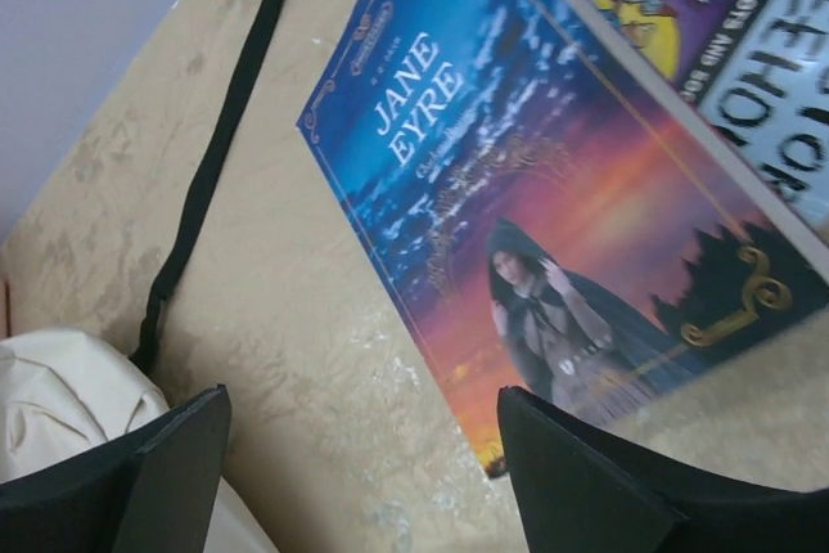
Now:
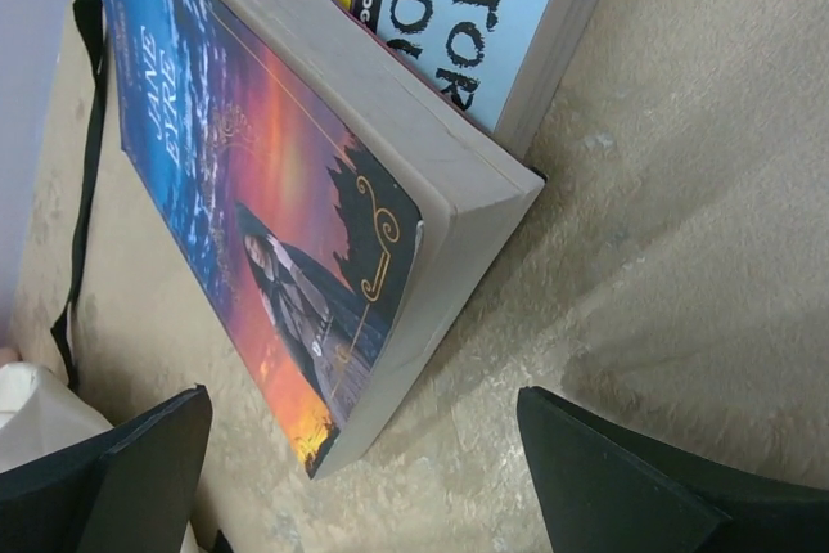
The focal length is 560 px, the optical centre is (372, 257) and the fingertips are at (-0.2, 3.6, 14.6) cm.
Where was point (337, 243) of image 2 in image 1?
[665, 289]
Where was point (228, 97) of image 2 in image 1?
[548, 132]
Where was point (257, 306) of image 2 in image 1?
[480, 315]
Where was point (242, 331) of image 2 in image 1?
[438, 331]
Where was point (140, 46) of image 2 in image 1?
[405, 48]
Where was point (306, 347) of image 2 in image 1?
[549, 364]
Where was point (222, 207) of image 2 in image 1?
[470, 219]
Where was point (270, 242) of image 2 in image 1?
[543, 265]
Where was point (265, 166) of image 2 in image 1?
[578, 203]
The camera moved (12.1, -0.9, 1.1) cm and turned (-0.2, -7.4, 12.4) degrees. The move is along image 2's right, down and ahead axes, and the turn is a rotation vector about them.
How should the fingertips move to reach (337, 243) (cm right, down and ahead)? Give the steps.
Same point in image 1: (665, 289)
Lens distortion: small
Corrected for the turn = (665, 289) rotated by (0.2, 7.4, -12.4) degrees = (764, 212)
Parallax in x = 764 − 337 = 427 px
Pixels from centre = 764 − 372 = 392 px
Depth = (focal length × move right − pixels from centre × move ahead) / parallax = (560 × 12.1 − 392 × 1.1) / 427 = (6776 − 431.2) / 427 = 6344.8 / 427 = 14.9 cm
Right of the camera = (x − centre x) × depth / focal length = (337 − 372) × 14.9 / 560 = -0.9 cm
Down from the camera = (y − centre y) × depth / focal length = (243 − 257) × 14.9 / 560 = -0.4 cm
From the fingertips = (right, down, depth) − fingertips = (-0.9, -0.4, 14.9) − (-0.2, 3.6, 14.6) = (-0.7, -4.0, 0.3) cm
Would closing now pinch that exact spot? no
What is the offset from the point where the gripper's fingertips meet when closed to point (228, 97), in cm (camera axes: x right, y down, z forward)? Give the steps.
Same point in image 1: (548, 132)
Lens distortion: small
Corrected for the turn = (548, 132) rotated by (0.2, 7.4, -12.4) degrees = (597, 79)
Parallax in x = 597 − 228 = 369 px
Pixels from centre = 597 − 372 = 225 px
Depth = (focal length × move right − pixels from centre × move ahead) / parallax = (560 × 12.1 − 225 × 1.1) / 369 = (6776 − 247.5) / 369 = 6528.5 / 369 = 17.7 cm
Right of the camera = (x − centre x) × depth / focal length = (228 − 372) × 17.7 / 560 = -4.6 cm
Down from the camera = (y − centre y) × depth / focal length = (97 − 257) × 17.7 / 560 = -5.1 cm
From the fingertips = (right, down, depth) − fingertips = (-4.6, -5.1, 17.7) − (-0.2, 3.6, 14.6) = (-4.4, -8.7, 3.1) cm
Would closing now pinch that exact spot? no
